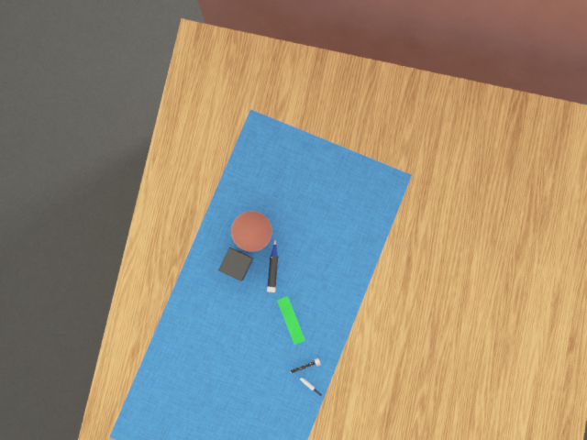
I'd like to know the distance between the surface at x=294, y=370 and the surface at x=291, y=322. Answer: Approx. 8.3cm.
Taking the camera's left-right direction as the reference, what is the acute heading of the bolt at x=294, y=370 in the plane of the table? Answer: Approx. 21°.
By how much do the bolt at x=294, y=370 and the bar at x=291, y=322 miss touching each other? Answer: Approx. 3.4cm.
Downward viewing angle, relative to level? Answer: Approx. 85°.
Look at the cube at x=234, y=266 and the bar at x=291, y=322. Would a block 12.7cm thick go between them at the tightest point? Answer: Nope.
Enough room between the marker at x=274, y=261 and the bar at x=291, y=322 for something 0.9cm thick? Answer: Yep.
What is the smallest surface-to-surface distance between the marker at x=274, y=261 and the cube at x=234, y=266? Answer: Approx. 2.9cm.
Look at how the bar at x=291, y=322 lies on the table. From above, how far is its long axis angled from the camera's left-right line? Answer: Approx. 68°.
